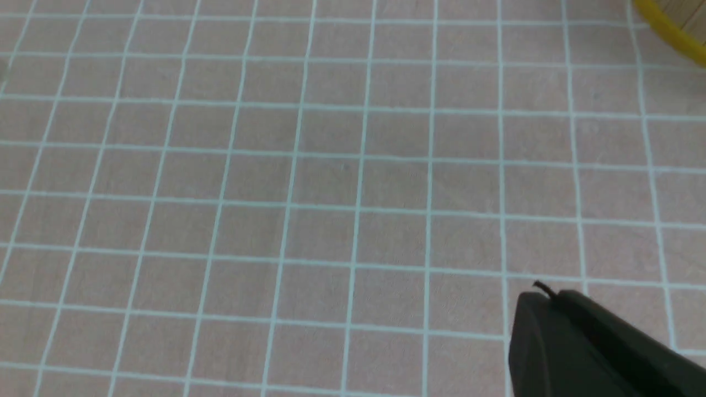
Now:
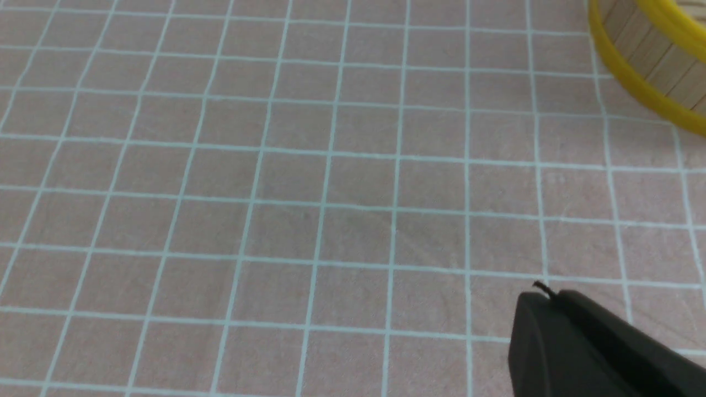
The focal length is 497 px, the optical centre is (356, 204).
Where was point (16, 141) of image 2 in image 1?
[75, 103]
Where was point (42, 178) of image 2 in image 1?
[102, 137]
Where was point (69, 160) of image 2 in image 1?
[125, 120]
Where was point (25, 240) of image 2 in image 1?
[95, 191]
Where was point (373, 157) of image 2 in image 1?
[409, 110]
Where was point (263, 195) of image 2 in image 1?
[305, 148]
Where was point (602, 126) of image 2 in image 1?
[635, 74]
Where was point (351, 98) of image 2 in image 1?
[387, 54]
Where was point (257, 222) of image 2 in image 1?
[302, 173]
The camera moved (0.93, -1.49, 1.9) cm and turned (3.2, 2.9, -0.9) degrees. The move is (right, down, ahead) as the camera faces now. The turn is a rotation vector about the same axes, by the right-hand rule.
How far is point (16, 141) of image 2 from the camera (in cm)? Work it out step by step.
In image 1: (75, 103)
Lens distortion: small
With the camera's turn undone = (75, 103) rotated by (-3.2, -2.9, 0.9) degrees = (45, 124)
Disparity in x = 45 − 16 = 29 px
Pixels from centre = 45 − 356 = -311 px
Depth = (focal length × move right − pixels from centre × move ahead) / disparity = (497 × 0.93 − (-311) × 1.9) / 29 = (462.21 − (-590.9)) / 29 = 1053.11 / 29 = 36.3 cm
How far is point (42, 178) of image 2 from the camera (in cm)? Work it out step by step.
In image 1: (102, 137)
Lens distortion: small
With the camera's turn undone = (102, 137) rotated by (-3.2, -2.9, 0.9) degrees = (72, 159)
Disparity in x = 72 − 42 = 30 px
Pixels from centre = 72 − 356 = -284 px
Depth = (focal length × move right − pixels from centre × move ahead) / disparity = (497 × 0.93 − (-284) × 1.9) / 30 = (462.21 − (-539.6)) / 30 = 1001.81 / 30 = 33.4 cm
